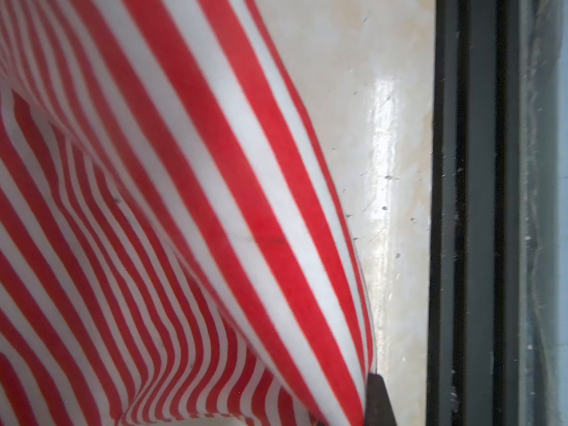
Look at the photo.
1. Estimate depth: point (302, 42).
Approx. 185mm
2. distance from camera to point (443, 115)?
Approx. 185mm
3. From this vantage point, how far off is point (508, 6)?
Approx. 189mm
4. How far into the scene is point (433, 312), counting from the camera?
Approx. 177mm
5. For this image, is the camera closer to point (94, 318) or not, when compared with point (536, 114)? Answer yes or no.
Yes
